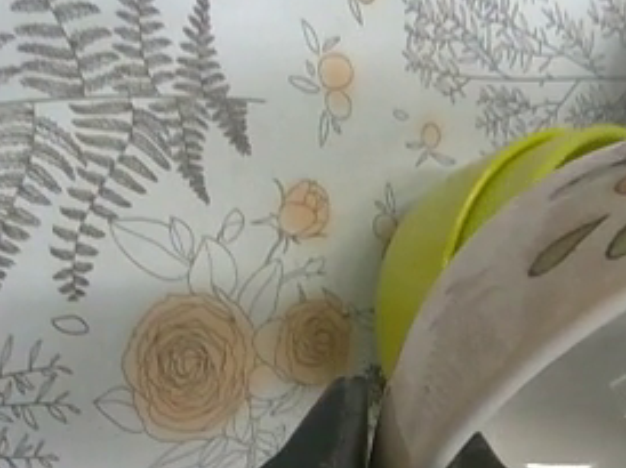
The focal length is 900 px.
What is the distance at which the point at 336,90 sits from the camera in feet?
0.911

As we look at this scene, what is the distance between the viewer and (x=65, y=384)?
0.745 ft

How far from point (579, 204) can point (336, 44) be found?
0.568ft

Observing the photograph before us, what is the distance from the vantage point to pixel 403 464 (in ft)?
0.361

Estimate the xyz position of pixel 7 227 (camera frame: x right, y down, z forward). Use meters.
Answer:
(-0.072, -0.001, 0.220)

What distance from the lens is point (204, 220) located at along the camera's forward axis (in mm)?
251

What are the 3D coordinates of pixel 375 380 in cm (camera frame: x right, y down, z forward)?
(2.1, 4.7, 28.6)

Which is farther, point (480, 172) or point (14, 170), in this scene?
point (480, 172)

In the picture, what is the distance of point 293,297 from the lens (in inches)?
10.54

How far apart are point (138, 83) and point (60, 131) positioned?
25mm

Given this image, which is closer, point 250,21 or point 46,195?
point 46,195

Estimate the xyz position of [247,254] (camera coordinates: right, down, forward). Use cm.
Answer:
(-1.8, 0.6, 25.9)

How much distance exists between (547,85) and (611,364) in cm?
19.2

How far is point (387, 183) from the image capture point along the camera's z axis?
0.290m

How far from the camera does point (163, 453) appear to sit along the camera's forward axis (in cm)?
24.2

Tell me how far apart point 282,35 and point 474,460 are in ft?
0.609

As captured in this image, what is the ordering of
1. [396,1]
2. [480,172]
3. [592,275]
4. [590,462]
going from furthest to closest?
[396,1] > [480,172] > [590,462] > [592,275]

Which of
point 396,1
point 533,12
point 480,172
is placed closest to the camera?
point 480,172

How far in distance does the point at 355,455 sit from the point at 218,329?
0.466 ft

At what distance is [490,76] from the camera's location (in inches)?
12.53

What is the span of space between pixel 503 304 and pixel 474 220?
5.01 inches

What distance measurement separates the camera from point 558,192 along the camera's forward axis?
0.124 metres

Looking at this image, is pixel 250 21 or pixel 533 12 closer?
pixel 250 21
